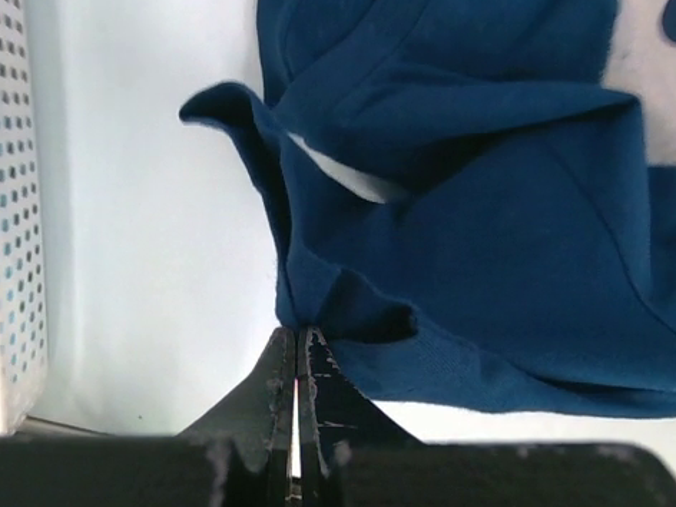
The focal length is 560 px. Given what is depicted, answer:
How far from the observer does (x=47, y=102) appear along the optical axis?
28.3 cm

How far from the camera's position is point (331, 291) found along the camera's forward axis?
163 mm

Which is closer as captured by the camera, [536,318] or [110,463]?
[110,463]

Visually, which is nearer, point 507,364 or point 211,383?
point 507,364

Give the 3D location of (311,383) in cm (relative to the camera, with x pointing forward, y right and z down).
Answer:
(10.1, -0.5, 2.4)

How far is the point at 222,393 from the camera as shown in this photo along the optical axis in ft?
1.073

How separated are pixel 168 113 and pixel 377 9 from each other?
116mm

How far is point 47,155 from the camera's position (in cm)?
29.0

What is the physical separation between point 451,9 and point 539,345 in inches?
6.29

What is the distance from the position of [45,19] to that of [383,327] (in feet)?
0.775

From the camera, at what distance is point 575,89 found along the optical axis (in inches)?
10.13

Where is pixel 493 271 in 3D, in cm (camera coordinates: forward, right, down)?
(26.7, 7.3, 0.8)

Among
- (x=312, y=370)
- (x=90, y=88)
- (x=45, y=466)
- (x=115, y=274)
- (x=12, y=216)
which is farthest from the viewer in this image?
(x=115, y=274)

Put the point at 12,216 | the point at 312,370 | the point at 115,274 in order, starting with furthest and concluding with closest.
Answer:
the point at 115,274 > the point at 12,216 > the point at 312,370

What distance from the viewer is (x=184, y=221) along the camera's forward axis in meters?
0.301

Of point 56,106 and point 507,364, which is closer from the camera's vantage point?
point 507,364

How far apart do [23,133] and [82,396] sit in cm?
16.5

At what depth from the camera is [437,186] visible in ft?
0.908

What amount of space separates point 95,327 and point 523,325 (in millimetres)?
238

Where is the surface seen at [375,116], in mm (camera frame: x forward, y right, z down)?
(264, 17, -64)

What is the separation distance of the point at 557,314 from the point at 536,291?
0.015 metres

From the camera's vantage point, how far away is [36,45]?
275mm

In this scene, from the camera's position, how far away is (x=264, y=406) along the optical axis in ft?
0.295
